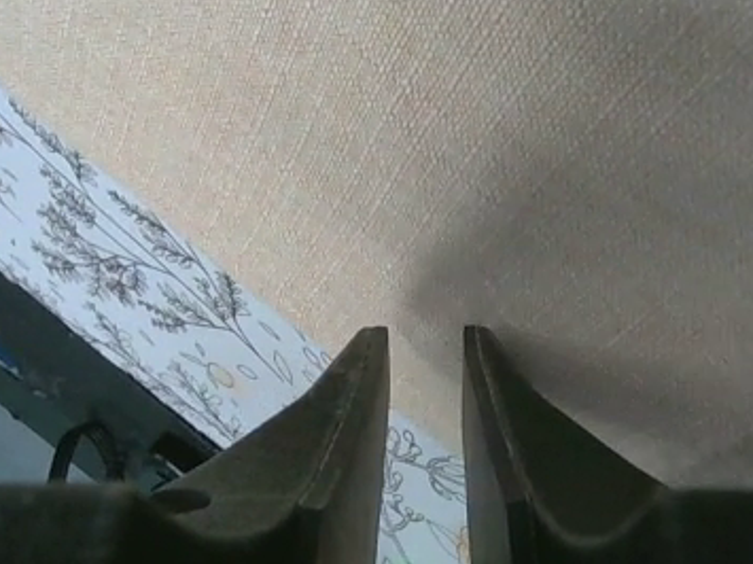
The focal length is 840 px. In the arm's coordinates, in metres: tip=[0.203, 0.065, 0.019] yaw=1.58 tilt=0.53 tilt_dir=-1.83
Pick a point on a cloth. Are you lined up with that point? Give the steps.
Cloth: pixel (664, 49)
Where the gripper would land: (454, 304)
Gap right in the picture ≈ 0.029 m
Gap up in the picture ≈ 0.063 m
Picture right, in the arm's axes = (cos(yaw), sin(yaw)) = (cos(1.58), sin(1.58)) = (-0.009, 1.000)
Picture up, in the arm's axes = (-sin(yaw), cos(yaw)) = (-1.000, -0.009)
Move = gap right * picture right + gap up * picture up = 0.029 * (-0.009, 1.000) + 0.063 * (-1.000, -0.009) = (-0.063, 0.028) m
Goal = tip + move = (0.203, 0.065) + (-0.063, 0.028) = (0.140, 0.093) m
Distance to move = sqrt((-0.063)^2 + 0.028^2) = 0.069 m
Lined up (within 0.02 m)? 0.069 >= 0.02, so no
